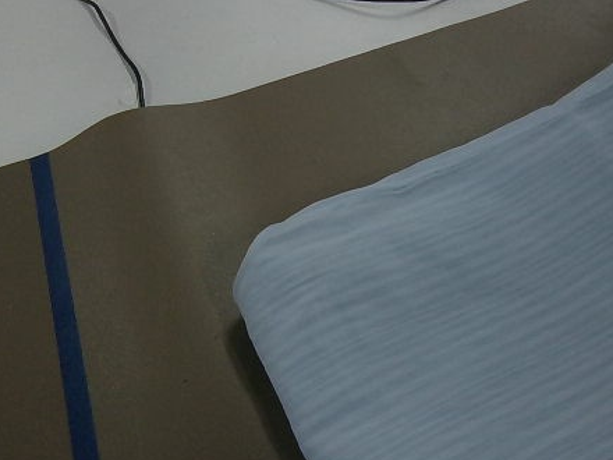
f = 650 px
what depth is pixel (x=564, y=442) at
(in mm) 247
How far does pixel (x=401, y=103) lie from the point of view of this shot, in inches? 13.4
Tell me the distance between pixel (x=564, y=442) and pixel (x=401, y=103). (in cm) 18.0
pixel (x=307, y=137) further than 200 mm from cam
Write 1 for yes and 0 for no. 1
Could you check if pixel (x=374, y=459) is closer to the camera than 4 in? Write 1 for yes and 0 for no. 0
